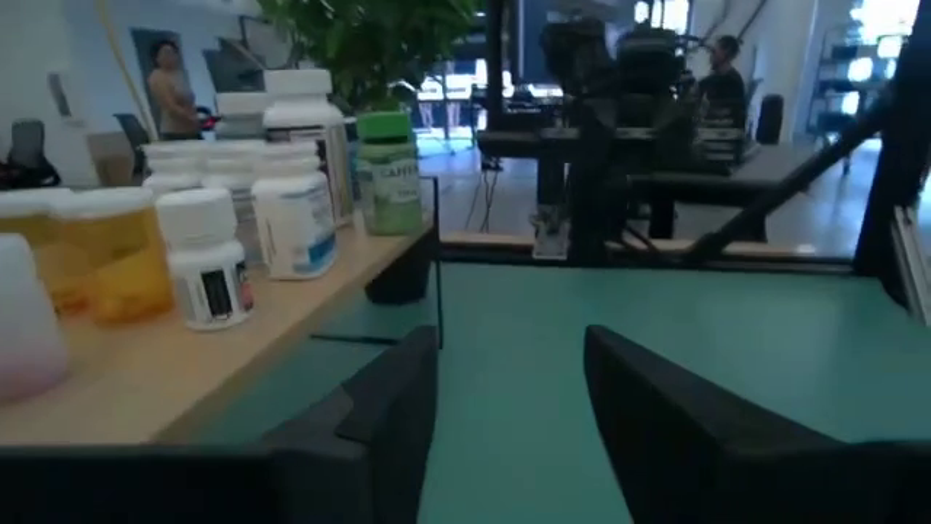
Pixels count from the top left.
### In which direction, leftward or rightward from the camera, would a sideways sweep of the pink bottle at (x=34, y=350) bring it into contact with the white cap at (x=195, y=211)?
rightward

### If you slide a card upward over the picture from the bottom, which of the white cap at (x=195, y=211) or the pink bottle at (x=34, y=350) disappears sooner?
the pink bottle

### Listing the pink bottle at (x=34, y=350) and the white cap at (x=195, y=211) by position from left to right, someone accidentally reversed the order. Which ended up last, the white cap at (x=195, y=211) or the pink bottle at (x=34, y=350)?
the pink bottle

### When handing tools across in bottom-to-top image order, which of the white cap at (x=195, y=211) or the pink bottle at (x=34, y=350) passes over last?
the white cap

